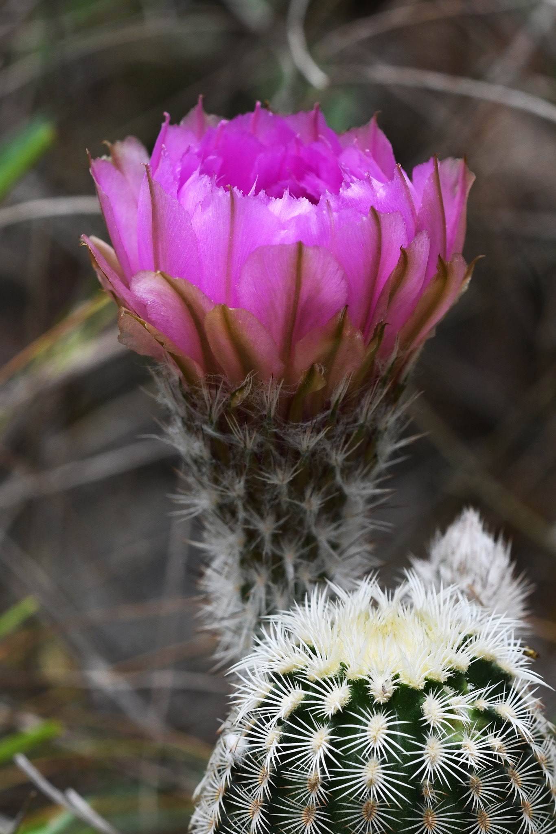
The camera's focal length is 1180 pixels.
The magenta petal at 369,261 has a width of 0.8 centimeters.
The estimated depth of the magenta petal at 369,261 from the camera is 15.6 centimeters.
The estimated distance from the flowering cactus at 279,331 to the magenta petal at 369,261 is 1.5 centimeters.
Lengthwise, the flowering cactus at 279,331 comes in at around 7.6 centimeters.
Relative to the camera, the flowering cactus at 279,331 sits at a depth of 15.9 centimeters.
